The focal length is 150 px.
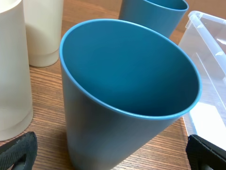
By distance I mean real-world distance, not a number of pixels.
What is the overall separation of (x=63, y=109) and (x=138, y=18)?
6.89 inches

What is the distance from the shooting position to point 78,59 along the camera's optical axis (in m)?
0.121

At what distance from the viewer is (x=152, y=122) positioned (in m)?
0.073

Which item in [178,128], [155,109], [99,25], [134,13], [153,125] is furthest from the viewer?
[178,128]

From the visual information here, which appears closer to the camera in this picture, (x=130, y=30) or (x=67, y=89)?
(x=67, y=89)

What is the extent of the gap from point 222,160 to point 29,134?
3.88 inches

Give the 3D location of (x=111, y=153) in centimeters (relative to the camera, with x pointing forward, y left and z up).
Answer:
(10.9, 0.1, -4.9)

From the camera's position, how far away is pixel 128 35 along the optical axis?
5.09 inches

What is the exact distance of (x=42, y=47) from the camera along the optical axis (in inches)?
10.14

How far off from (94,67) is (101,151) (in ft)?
0.234

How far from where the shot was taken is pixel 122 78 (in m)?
0.156

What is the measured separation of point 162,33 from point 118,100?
0.110 m

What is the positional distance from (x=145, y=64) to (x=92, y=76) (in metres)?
0.050

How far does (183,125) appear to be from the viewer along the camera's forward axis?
283 mm

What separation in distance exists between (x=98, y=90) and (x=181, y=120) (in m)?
0.202

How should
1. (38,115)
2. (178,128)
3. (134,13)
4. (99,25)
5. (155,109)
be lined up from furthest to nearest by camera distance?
(178,128), (38,115), (134,13), (155,109), (99,25)

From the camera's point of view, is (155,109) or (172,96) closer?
(172,96)

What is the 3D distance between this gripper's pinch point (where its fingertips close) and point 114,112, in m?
0.034

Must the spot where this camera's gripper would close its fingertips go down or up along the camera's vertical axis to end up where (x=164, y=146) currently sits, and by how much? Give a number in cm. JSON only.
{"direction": "down", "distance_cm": 6.5}

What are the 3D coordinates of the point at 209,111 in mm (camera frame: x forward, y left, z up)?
(232, -147, -41)

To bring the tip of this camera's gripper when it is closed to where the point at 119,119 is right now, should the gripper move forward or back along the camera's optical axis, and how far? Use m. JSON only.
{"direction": "back", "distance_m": 0.023}

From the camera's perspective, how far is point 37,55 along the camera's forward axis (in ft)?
0.884

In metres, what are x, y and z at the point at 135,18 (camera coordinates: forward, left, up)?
(0.200, -0.029, 0.086)

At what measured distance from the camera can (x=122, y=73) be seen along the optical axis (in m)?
0.152

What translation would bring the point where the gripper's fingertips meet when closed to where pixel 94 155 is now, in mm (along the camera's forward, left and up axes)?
(24, 13, -21)

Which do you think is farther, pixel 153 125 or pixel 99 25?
pixel 99 25

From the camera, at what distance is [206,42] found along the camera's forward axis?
9.60 inches
